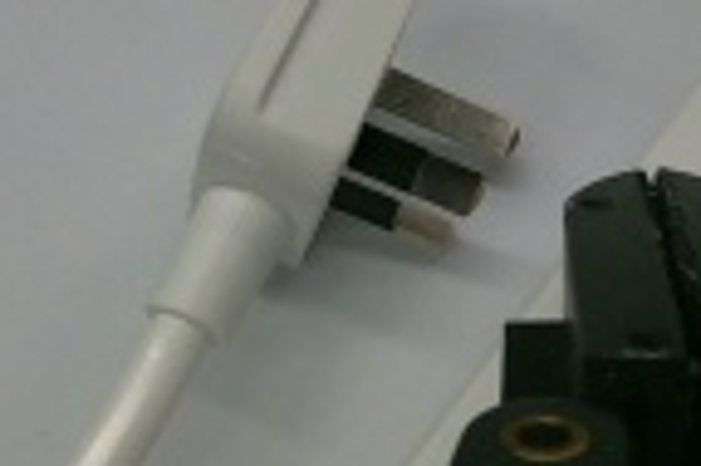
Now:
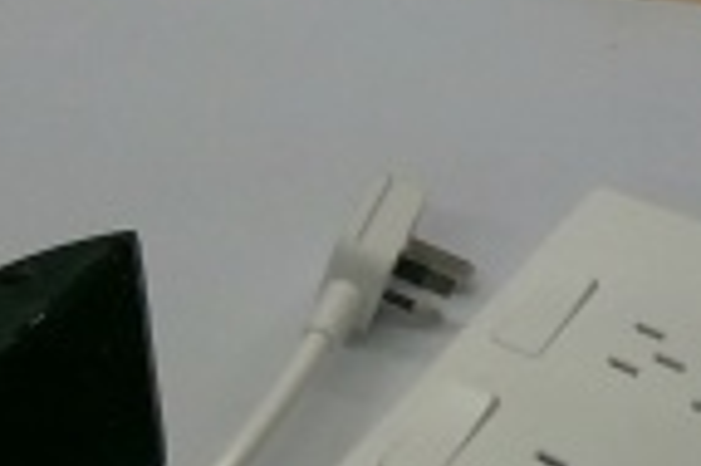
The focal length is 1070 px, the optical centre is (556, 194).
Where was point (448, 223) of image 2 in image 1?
[454, 22]
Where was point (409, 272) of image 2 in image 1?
[381, 158]
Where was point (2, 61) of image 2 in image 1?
out of view
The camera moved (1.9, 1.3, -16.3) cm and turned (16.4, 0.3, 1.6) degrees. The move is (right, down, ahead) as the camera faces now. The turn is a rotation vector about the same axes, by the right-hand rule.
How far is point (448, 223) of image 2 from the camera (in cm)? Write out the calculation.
Same point in image 1: (454, 22)
Lens distortion: small
With the camera's turn undone = (454, 22) rotated by (-16.4, -0.3, -1.6) degrees = (448, 333)
Parallax in y = 333 − 223 = 110 px
Pixels from centre = 333 − 194 = 139 px
Depth = (focal length × move down − pixels from centre × move ahead) / parallax = (1070 × 1.3 − 139 × (-16.3)) / 110 = (1391 − (-2265.7)) / 110 = 3656.7 / 110 = 33.2 cm
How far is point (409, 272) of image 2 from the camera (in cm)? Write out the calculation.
Same point in image 1: (381, 158)
Lens distortion: small
With the camera's turn undone = (381, 158) rotated by (-16.4, -0.3, -1.6) degrees = (373, 476)
Parallax in y = 476 − 272 = 204 px
Pixels from centre = 476 − 194 = 282 px
Depth = (focal length × move down − pixels from centre × move ahead) / parallax = (1070 × 1.3 − 282 × (-16.3)) / 204 = (1391 − (-4596.6)) / 204 = 5987.6 / 204 = 29.4 cm
